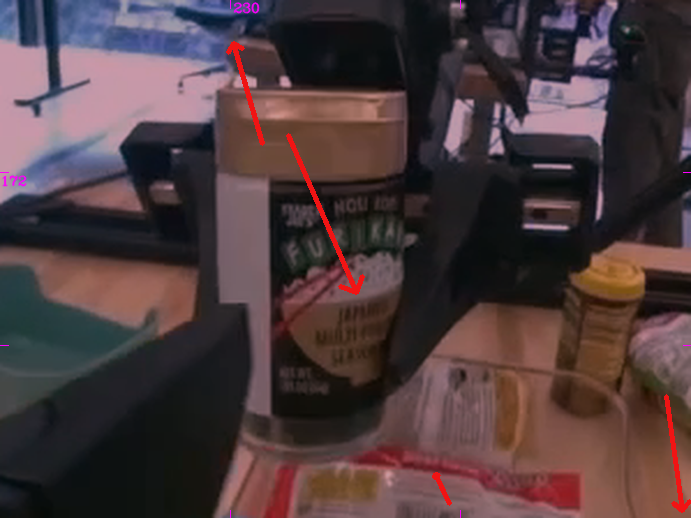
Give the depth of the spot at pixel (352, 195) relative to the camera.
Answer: 8.4 inches
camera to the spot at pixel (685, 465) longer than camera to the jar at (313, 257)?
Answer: yes
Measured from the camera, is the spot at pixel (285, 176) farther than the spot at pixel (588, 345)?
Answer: no
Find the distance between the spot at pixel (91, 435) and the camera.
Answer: 2.7 inches
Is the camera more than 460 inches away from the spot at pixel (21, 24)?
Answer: no
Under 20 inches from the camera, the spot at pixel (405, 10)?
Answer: yes
